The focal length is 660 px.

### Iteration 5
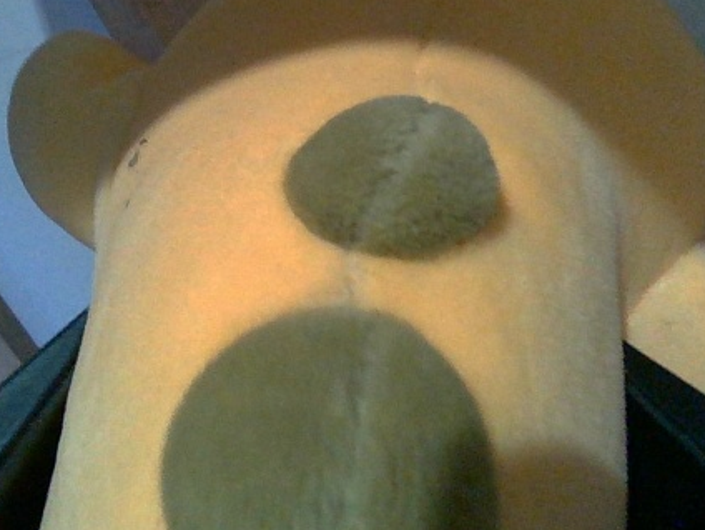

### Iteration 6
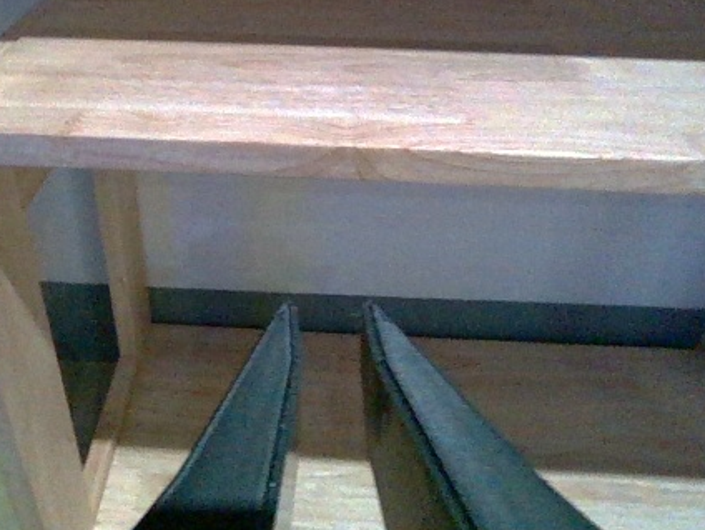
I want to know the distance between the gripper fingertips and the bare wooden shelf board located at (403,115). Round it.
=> 20 centimeters
